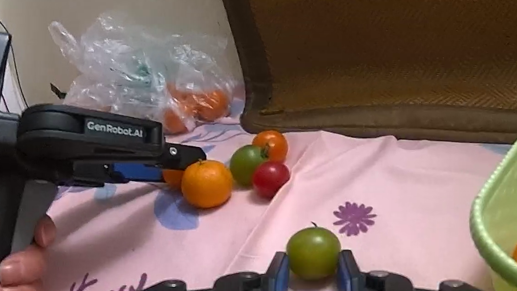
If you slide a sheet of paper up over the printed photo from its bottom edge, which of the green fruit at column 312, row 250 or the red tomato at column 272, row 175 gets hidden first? The green fruit.
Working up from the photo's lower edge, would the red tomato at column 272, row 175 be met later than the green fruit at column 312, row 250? Yes.
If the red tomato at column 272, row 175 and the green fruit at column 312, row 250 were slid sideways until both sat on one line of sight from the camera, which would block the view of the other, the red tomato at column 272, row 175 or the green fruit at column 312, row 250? The green fruit.
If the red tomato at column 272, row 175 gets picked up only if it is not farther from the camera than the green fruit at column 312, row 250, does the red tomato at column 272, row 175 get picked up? No.
